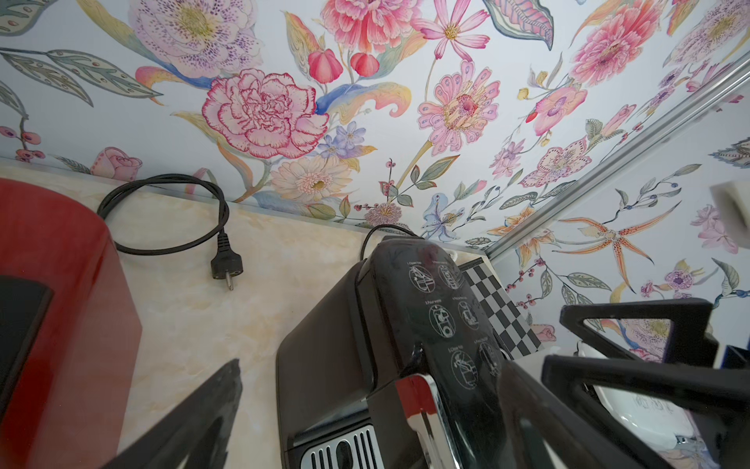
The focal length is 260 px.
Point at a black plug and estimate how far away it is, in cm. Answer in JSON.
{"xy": [227, 261], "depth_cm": 34.2}
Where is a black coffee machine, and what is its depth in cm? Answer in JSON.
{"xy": [389, 360], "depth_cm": 17.9}
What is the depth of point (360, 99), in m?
0.38
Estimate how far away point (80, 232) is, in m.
0.15
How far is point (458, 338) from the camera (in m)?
0.18
